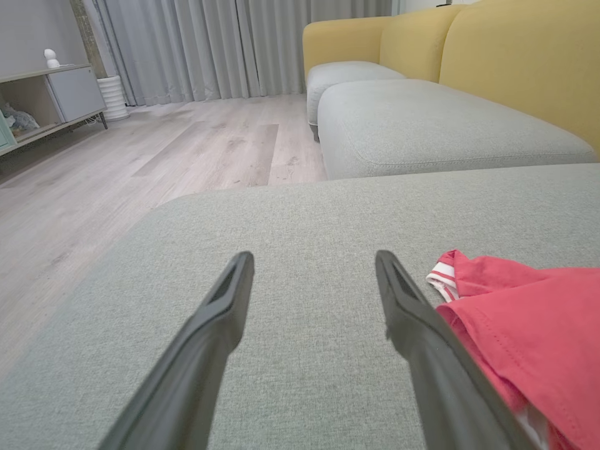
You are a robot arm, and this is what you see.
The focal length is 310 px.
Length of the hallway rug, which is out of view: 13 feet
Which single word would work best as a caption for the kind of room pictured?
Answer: Lounge
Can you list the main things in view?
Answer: Sofa, red cloth, curtains, cabinet, gripper fingers
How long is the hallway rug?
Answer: The hallway rug is 13 feet long.
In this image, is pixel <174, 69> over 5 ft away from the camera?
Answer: yes
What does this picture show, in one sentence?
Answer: A gripper's two dark fingers reach over a grey cushioned seat with a red cloth on it, in a room with a wood-look floor and long curtains.
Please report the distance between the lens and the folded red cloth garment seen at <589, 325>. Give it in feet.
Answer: 0.5 ft
